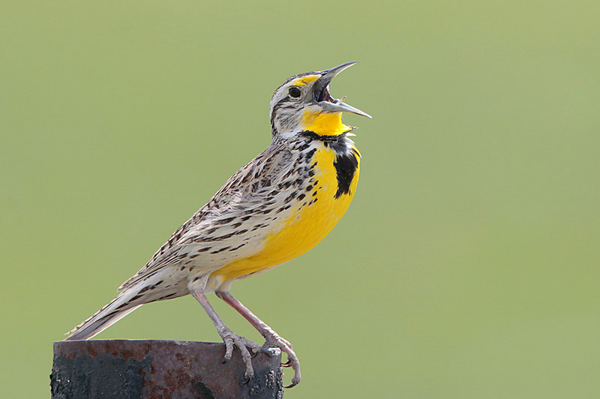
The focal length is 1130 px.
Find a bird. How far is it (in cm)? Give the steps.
Position in the image: (256, 217)
Opposite edges: (88, 338), (355, 61)
Size in the image = sqrt((355 - 88)^2 + (338 - 61)^2) = 385 px
Real size ≈ 20.5 cm
Depth = focal length * real size / size in the image = 1130 * 20.5 / 385 = 60.2 cm
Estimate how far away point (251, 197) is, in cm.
59.9
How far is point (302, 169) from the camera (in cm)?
59.2
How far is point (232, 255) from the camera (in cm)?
59.1
